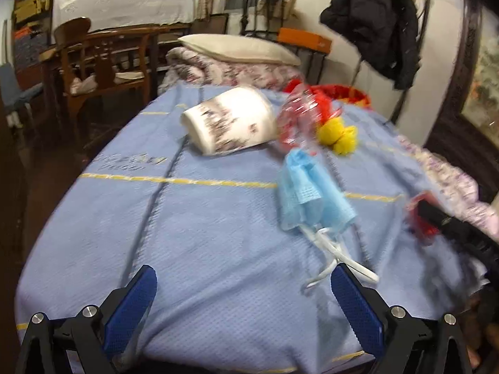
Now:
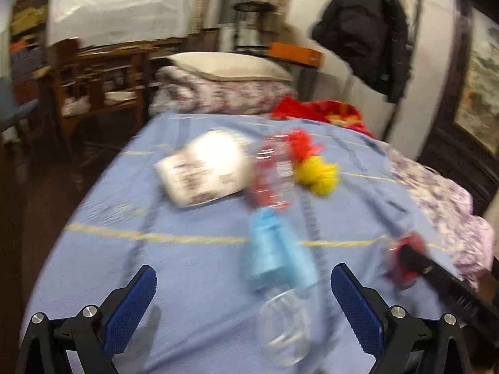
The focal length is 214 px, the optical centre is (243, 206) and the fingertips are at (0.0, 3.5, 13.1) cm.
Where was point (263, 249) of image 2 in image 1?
[299, 186]
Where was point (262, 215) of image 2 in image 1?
[295, 156]
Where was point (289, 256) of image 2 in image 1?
[325, 192]
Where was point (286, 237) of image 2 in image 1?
[321, 175]
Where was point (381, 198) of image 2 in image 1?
[397, 165]
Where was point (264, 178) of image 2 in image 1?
[294, 125]
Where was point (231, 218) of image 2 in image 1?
[257, 165]
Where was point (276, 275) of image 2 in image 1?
[312, 212]
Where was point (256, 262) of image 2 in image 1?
[292, 198]
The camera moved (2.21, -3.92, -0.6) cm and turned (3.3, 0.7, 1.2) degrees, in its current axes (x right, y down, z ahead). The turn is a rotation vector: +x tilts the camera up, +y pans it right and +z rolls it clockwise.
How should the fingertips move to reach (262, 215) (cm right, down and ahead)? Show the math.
Same point in image 1: (295, 156)
Lens distortion: small
Corrected for the turn = (295, 156) rotated by (-3.3, -0.7, -1.2) degrees = (291, 168)
Parallax in y = 168 - 215 = -47 px
Pixels from centre = 168 - 206 = -38 px
Depth = (focal length · move down - pixels from centre · move ahead) / parallax = (214 · (-3.92) - (-38) · (-0.6)) / (-47) = (-838.88 - 22.8) / (-47) = -861.68 / (-47) = 18.3 cm
Right of the camera = (x - centre x) · depth / focal length = (262 - 243) · 18.3 / 214 = 1.6 cm
Down from the camera = (y - centre y) · depth / focal length = (215 - 206) · 18.3 / 214 = 0.8 cm
Offset = (right, down, depth) - fingertips = (1.6, 0.8, 18.3) - (0.0, 3.5, 13.1) = (1.6, -2.7, 5.2) cm
Between the fingers? no
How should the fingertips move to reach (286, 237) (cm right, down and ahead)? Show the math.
Same point in image 1: (321, 175)
Lens distortion: small
Corrected for the turn = (321, 175) rotated by (-3.3, -0.7, -1.2) degrees = (317, 186)
Parallax in y = 186 - 237 = -51 px
Pixels from centre = 186 - 206 = -20 px
Depth = (focal length · move down - pixels from centre · move ahead) / parallax = (214 · (-3.92) - (-20) · (-0.6)) / (-51) = (-838.88 - 12) / (-51) = -850.88 / (-51) = 16.7 cm
Right of the camera = (x - centre x) · depth / focal length = (286 - 243) · 16.7 / 214 = 3.4 cm
Down from the camera = (y - centre y) · depth / focal length = (237 - 206) · 16.7 / 214 = 2.4 cm
Offset = (right, down, depth) - fingertips = (3.4, 2.4, 16.7) - (0.0, 3.5, 13.1) = (3.4, -1.1, 3.6) cm
Between the fingers? no
